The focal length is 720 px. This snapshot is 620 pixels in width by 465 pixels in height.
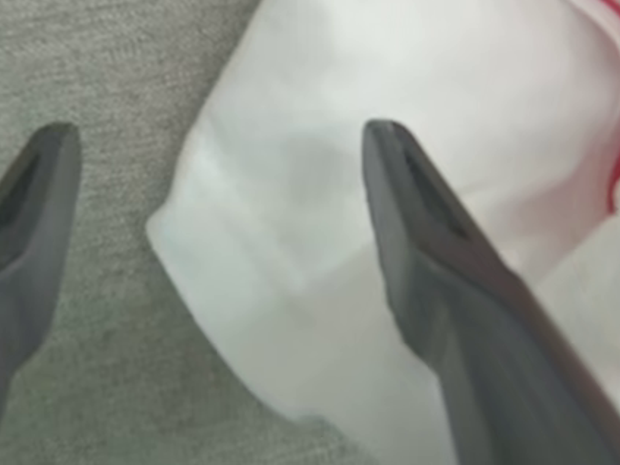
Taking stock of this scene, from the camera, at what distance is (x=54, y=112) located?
0.378 feet

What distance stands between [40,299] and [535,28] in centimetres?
10.1

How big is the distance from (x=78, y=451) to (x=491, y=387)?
8.5 cm

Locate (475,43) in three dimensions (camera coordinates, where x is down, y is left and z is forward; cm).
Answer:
(-3.4, -3.0, 13.0)

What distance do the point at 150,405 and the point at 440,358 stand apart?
6.8 centimetres

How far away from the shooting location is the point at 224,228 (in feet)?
0.401

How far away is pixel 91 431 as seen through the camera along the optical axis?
0.432 feet

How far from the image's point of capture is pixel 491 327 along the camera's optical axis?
0.257 ft

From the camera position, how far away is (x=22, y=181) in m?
0.087

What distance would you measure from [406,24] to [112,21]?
0.166 ft

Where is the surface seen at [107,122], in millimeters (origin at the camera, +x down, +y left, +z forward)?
(-19, 34, 119)

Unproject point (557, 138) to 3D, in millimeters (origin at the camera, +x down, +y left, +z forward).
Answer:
(-18, -46, 142)

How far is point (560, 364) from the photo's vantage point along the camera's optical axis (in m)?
0.075

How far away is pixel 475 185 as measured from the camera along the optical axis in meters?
0.137

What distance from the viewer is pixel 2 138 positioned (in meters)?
0.113

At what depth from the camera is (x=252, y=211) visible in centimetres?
12.2
